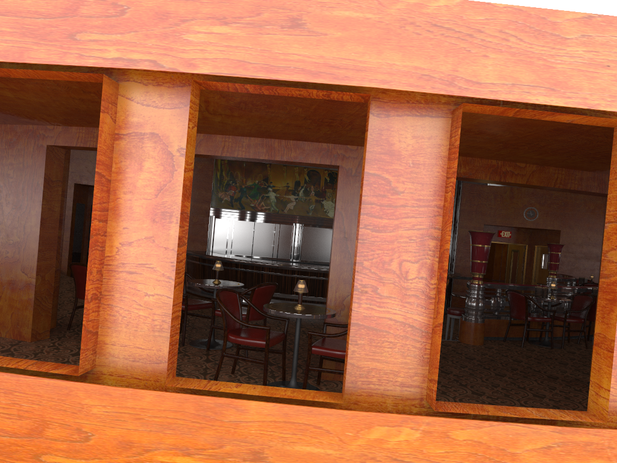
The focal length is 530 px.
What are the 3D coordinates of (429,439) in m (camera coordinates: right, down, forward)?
(0.55, 0.92, 2.44)

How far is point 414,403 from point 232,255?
479 inches

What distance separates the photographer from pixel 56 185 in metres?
5.70

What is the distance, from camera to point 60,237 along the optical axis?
6.28m

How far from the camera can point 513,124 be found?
3.65 metres

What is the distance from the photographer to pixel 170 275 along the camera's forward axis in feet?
8.76

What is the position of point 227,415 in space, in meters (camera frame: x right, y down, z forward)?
(-0.37, 0.81, 2.44)

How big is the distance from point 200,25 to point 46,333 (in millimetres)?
4515

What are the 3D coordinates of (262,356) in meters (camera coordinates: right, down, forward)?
(-0.50, 1.28, 5.82)

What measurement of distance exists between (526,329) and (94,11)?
7.14 meters

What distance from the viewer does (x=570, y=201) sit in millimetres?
14479

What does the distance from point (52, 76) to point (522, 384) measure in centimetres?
513

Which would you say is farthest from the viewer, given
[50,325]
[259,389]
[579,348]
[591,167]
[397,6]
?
[579,348]

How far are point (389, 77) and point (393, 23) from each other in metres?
0.24

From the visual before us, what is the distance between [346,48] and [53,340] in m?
4.81

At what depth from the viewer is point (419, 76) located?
2.41 m

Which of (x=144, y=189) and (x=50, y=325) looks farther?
(x=50, y=325)

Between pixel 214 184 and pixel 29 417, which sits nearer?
pixel 29 417

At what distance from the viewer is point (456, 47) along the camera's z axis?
2415 millimetres

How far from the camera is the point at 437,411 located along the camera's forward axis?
2653mm

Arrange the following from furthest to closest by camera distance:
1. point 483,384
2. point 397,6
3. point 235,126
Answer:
1. point 483,384
2. point 235,126
3. point 397,6

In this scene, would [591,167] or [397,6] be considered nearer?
[397,6]

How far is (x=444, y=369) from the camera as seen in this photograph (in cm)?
595
